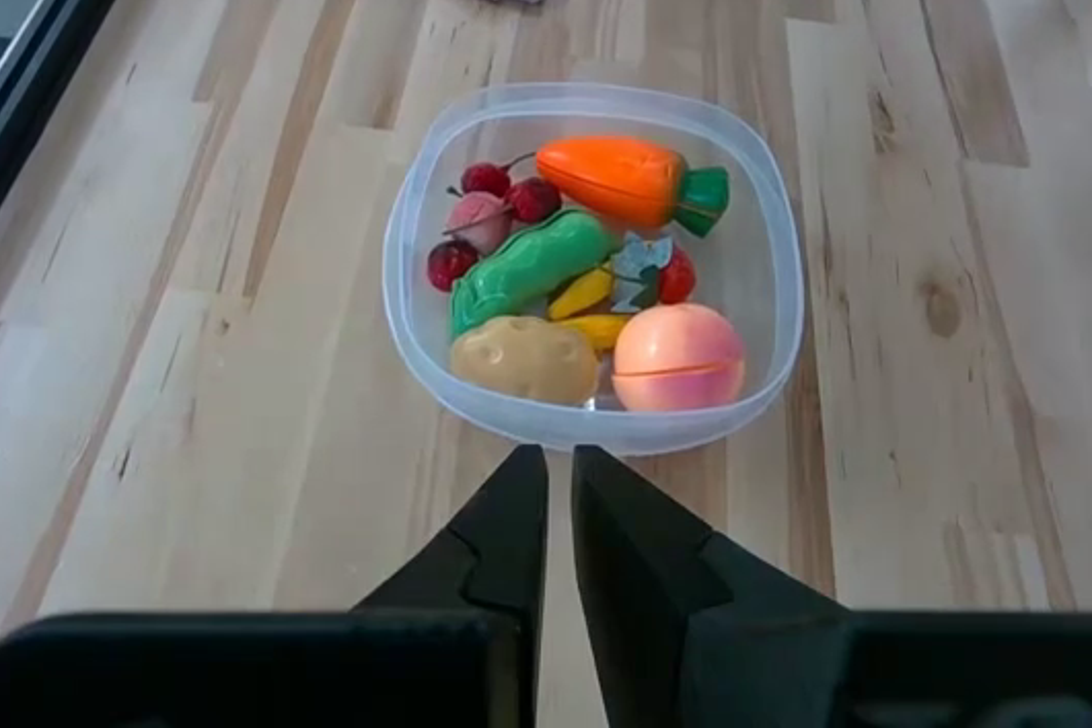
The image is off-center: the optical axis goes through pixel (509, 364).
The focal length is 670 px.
**Provide the 3D position vector of the green pepper in the camera's frame, axes x right, y down, z forward, in centimeters.**
(0.7, -4.0, 29.0)

**xyz of the tan potato relative to the camera, in centimeters, axes x right, y down, z forward.**
(0.6, -0.3, 27.2)

**Tell me the coordinates of the tupperware in the camera's frame of reference, where the axes are x right, y down, z forward, in centimeters.**
(3.8, -4.9, 29.9)

**What is the camera-relative position of the orange carrot, in centimeters, with the axes x right, y down, z forward?**
(5.0, -8.5, 30.5)

